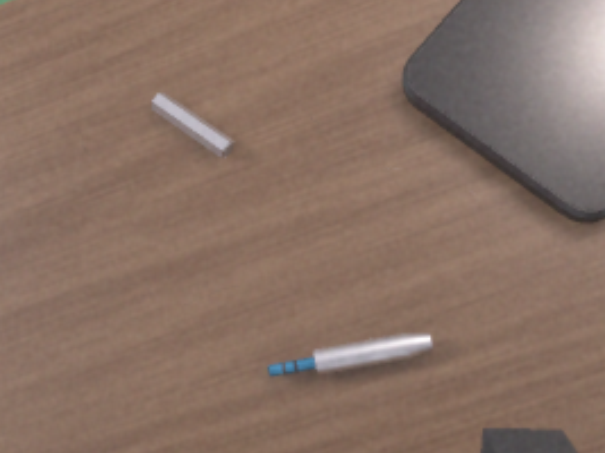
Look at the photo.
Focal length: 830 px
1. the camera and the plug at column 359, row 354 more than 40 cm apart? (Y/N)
N
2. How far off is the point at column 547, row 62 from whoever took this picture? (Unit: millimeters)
Approximately 247 mm
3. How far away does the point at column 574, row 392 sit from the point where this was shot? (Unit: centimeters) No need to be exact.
Approximately 23 cm
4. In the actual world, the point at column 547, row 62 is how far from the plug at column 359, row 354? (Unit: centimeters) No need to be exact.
Approximately 10 cm
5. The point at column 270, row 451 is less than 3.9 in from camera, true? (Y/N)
N
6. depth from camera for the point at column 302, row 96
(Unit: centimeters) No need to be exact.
Approximately 26 cm
